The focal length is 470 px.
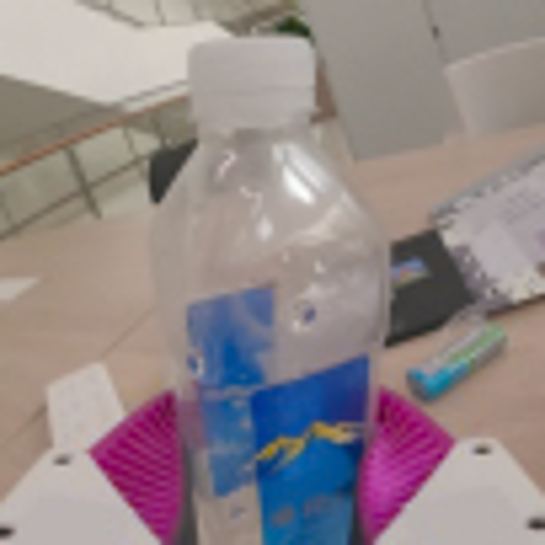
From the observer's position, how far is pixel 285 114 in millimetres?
101

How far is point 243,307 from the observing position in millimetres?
95

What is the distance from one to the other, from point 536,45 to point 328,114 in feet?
7.908

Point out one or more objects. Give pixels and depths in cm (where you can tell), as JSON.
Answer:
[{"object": "clear plastic water bottle", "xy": [269, 328]}, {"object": "blue pen", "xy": [462, 371], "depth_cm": 32.7}]

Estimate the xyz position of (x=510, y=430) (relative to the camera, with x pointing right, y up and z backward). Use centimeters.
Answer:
(15.5, -11.0, -26.8)

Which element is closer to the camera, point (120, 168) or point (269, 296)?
point (269, 296)

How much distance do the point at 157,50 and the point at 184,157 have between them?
3.239 meters

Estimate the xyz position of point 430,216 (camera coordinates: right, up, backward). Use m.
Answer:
(0.219, 0.074, -0.621)

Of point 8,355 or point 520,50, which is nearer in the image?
point 8,355

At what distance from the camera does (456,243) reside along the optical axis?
515 mm

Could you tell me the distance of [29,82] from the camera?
9.244 feet

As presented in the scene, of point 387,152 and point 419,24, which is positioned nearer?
point 419,24

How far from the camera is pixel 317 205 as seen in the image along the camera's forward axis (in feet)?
0.328

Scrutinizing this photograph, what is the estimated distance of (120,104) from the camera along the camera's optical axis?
3.639 meters

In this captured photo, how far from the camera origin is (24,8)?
2.778 m

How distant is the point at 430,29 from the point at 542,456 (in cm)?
279.3

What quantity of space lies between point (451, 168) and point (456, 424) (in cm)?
61.0

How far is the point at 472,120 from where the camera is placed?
93.0cm
